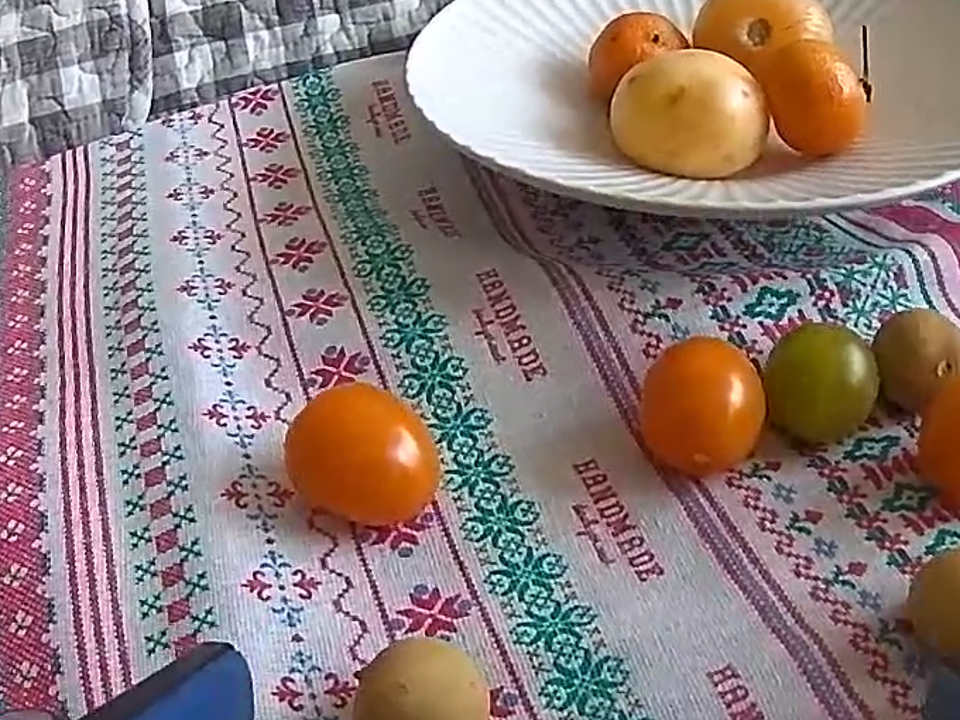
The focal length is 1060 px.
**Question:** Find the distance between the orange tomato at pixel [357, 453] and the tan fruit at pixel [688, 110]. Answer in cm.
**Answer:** Approximately 15.3 cm.

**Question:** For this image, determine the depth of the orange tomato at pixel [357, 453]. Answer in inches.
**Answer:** Approximately 9.4 in.

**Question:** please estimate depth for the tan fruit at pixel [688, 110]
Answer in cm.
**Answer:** Approximately 31.6 cm.

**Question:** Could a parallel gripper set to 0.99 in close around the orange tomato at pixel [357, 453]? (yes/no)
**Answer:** No.

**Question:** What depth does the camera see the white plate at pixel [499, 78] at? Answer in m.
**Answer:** Approximately 0.360 m.

